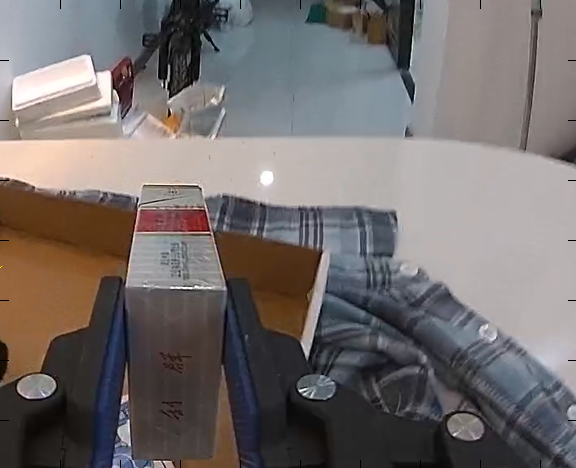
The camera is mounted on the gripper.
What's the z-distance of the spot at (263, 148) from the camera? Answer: About 436 mm from the camera.
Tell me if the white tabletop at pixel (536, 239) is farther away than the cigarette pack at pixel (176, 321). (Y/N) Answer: Y
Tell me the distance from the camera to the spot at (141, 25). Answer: Maybe 2352 mm.
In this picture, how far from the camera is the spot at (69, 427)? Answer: Estimated at 74 mm.
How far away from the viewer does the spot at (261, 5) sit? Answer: I'd say 3275 mm.
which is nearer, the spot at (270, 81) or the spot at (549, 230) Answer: Pretty sure it's the spot at (549, 230).
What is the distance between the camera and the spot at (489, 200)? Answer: 390 mm from the camera.
